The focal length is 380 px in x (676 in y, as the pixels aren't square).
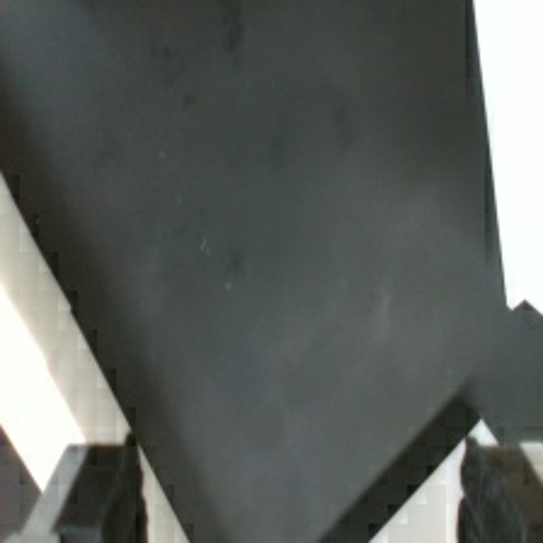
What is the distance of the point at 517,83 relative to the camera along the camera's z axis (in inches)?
7.09

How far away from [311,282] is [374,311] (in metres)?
0.04

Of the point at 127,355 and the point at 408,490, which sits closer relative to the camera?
the point at 127,355

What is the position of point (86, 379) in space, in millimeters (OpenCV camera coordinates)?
(-79, 26, 161)

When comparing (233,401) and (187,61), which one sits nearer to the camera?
(187,61)

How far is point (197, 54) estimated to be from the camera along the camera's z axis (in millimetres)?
156

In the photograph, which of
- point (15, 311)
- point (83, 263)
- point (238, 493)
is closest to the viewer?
point (15, 311)

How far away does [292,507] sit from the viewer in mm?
205

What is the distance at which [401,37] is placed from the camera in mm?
169

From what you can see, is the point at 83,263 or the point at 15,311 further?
the point at 83,263

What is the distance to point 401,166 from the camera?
18.0 centimetres

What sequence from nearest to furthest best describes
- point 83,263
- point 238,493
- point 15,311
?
1. point 15,311
2. point 83,263
3. point 238,493

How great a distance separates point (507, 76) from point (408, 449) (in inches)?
4.60

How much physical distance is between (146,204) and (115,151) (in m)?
0.02

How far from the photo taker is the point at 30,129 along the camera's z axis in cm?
15.1

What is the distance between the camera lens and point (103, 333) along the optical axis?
170 millimetres

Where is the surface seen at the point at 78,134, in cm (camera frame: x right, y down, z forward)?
(-7.9, -3.0, 15.4)

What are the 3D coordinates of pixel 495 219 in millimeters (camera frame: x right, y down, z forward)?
(111, -14, 194)

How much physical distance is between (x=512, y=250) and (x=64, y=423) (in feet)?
0.69

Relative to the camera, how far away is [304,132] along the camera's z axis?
16.9cm

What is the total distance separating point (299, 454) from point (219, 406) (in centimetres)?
4.5

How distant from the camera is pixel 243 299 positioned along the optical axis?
17.9 centimetres

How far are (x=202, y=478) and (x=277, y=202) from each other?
87 mm
